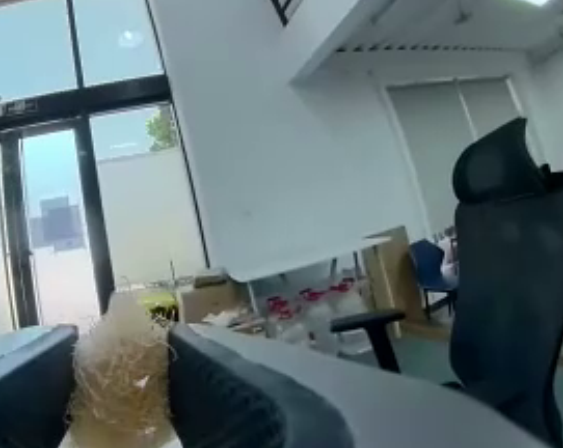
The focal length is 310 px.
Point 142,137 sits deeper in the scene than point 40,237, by 0.50 m.
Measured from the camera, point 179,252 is 2.77 m away.
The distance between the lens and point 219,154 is 2.72 m.
